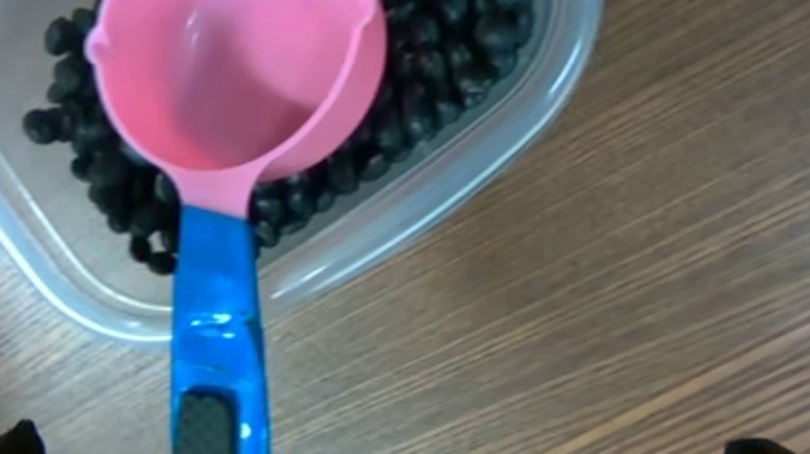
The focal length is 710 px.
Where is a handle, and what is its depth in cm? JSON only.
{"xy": [219, 431], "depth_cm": 15.9}
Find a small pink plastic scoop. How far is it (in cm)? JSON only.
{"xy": [239, 36], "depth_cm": 20.0}
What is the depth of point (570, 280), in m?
0.230
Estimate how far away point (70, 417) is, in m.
0.273
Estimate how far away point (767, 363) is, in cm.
22.4
